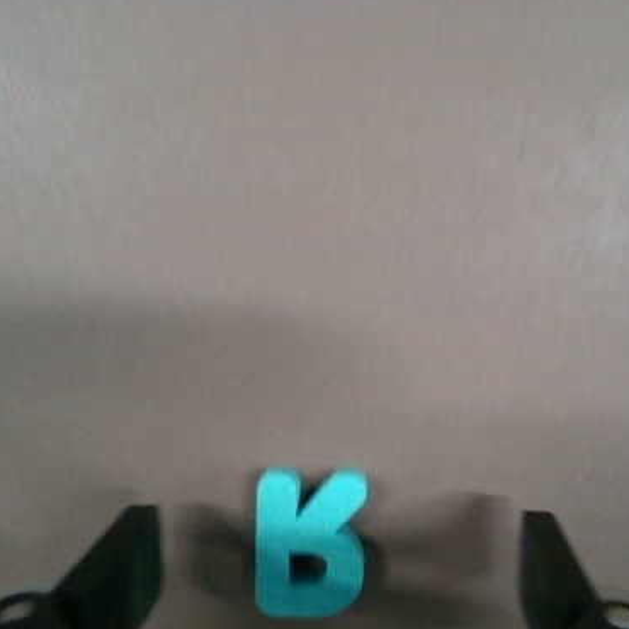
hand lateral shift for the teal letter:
Left: 0.7 cm
